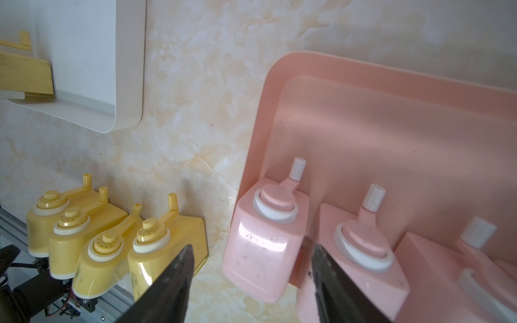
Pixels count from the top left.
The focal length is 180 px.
gripper pushed 5.8 centimetres where it points... still short of the pink storage box at (391, 117)? Yes.
Operator question: is the pink storage box at (391, 117) on the right of the gripper? Yes.
In the image seen by the wrist camera, must the arm shift upward or downward to aim at the pink storage box at (391, 117)? Up.
